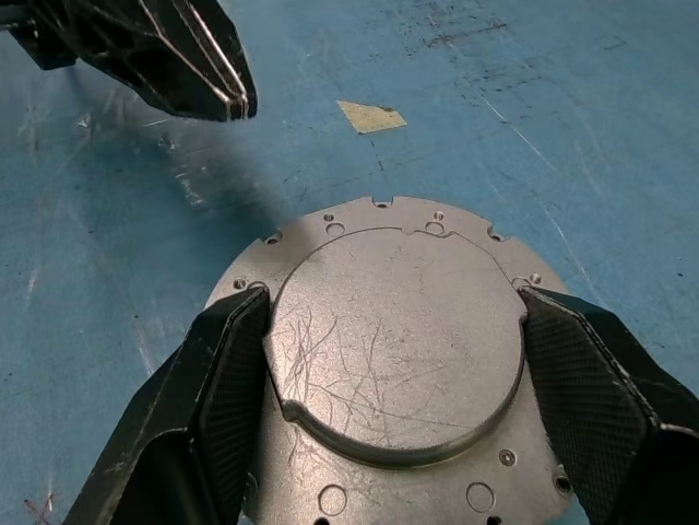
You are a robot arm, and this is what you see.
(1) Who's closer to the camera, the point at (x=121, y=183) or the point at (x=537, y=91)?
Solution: The point at (x=121, y=183)
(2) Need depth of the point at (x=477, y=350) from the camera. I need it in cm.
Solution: Approx. 8.8 centimeters
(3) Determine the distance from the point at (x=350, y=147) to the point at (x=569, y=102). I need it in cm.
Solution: Approx. 11.1 centimeters
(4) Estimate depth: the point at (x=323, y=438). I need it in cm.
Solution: Approx. 8.1 centimeters
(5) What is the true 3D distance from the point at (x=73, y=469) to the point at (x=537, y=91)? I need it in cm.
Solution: Approx. 24.0 centimeters
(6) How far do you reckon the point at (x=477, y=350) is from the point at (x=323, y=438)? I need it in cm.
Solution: Approx. 3.5 centimeters
